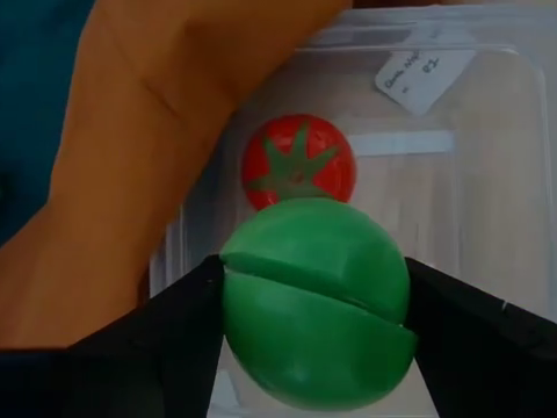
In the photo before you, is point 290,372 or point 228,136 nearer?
point 290,372

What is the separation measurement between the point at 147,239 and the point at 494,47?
21.4cm

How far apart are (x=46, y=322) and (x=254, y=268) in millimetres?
153

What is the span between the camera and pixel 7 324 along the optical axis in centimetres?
20.8

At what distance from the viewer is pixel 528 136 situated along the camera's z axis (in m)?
0.21

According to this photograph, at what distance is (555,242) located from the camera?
0.675 feet

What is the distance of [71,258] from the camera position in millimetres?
179

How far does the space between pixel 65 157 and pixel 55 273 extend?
0.06 m

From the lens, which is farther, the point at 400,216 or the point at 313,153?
the point at 400,216

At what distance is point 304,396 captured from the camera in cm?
8.0

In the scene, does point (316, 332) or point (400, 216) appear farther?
point (400, 216)

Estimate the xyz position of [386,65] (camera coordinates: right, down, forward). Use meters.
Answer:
(0.060, -0.079, 0.208)

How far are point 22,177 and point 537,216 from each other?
295 millimetres

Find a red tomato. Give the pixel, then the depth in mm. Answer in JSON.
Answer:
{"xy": [298, 160], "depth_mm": 163}

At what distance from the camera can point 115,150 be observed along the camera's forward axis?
144 mm

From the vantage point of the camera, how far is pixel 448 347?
0.08m

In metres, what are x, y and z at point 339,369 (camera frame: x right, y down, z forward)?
(0.013, 0.033, 0.078)

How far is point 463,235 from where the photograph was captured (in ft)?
0.68
